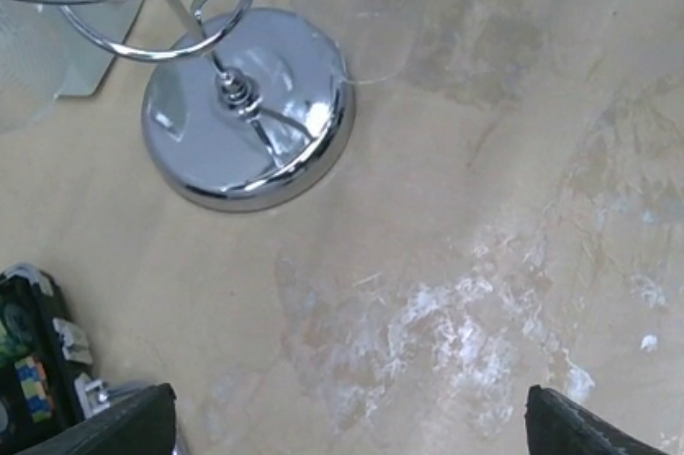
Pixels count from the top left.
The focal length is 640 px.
to reach the rack at pixel (247, 115) do the jaws go right?
no
If the gripper moves 60 cm in the direction it points, is it still short of the rack at pixel (247, 115), or not?
no
